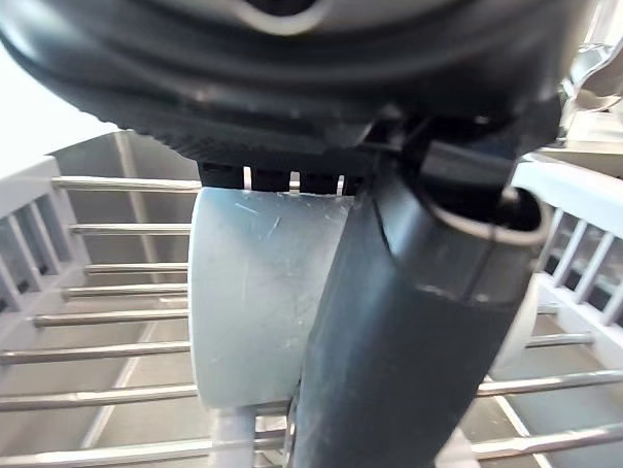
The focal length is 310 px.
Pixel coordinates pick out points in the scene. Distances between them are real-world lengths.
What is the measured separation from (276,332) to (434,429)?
0.04 meters

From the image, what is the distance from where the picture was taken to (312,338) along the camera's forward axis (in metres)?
0.07

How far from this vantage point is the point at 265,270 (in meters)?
0.09

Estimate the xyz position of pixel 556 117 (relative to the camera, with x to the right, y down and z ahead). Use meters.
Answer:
(0.044, -0.021, 0.056)

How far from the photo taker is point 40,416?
0.410 ft

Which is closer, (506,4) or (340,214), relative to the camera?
(506,4)

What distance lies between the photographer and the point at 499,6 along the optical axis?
4.0 cm

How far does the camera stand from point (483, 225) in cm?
4.9

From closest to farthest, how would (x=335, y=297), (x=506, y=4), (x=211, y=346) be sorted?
(x=506, y=4) → (x=335, y=297) → (x=211, y=346)

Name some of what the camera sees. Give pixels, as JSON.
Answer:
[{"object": "cup", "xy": [244, 295]}]

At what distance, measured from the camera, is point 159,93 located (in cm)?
5.2

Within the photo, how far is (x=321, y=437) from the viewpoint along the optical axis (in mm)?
71

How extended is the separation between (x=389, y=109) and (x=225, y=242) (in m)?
0.06

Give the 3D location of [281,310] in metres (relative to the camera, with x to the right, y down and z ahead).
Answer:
(-0.008, 0.022, 0.088)

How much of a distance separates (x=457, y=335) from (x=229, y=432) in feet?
0.23

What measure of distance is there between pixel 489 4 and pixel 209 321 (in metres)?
0.09

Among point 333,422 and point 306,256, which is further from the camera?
point 306,256

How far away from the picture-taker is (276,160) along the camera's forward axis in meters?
0.09
